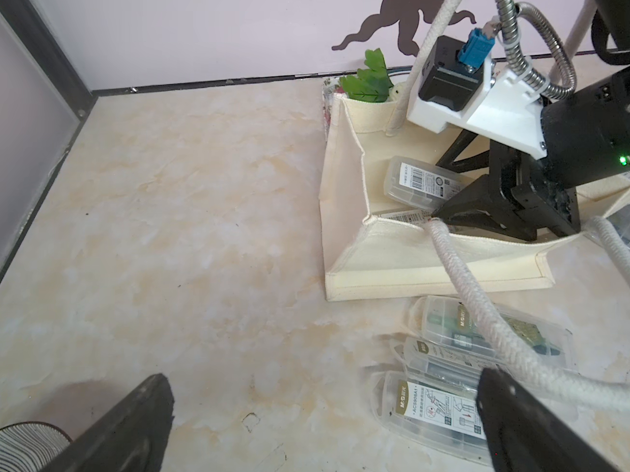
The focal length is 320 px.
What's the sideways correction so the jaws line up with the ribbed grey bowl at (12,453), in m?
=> 0.218 m left
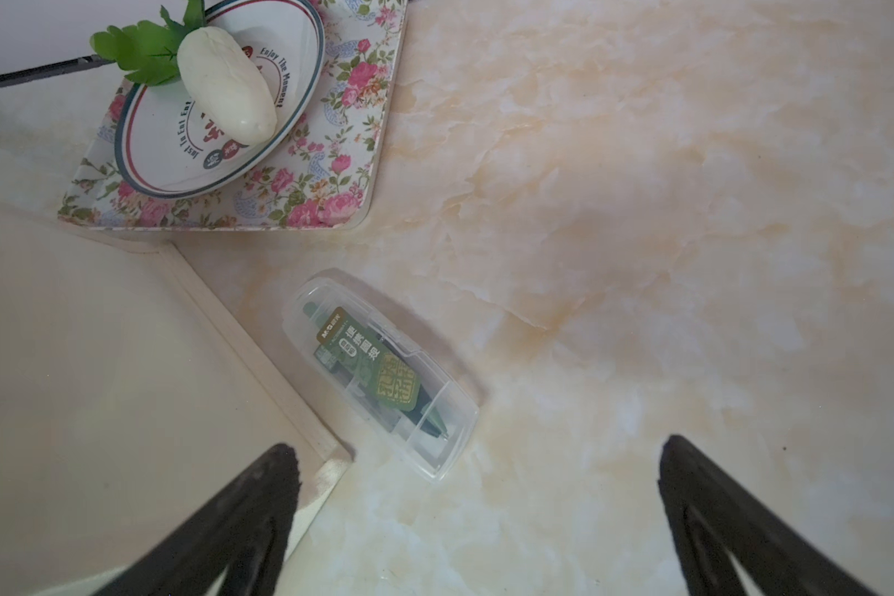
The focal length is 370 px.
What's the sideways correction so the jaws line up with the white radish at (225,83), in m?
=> 0.186 m left
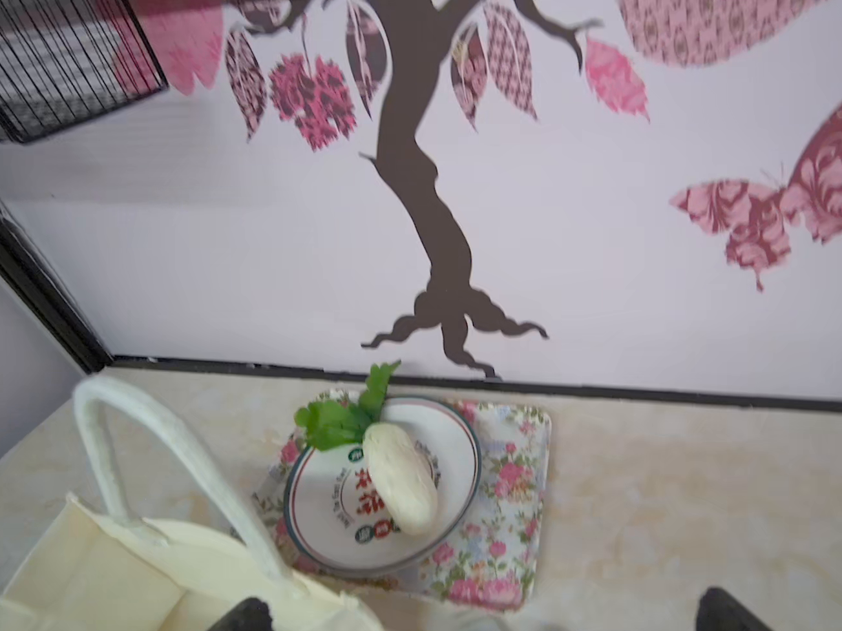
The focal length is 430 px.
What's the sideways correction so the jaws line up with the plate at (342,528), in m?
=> 0.140 m left
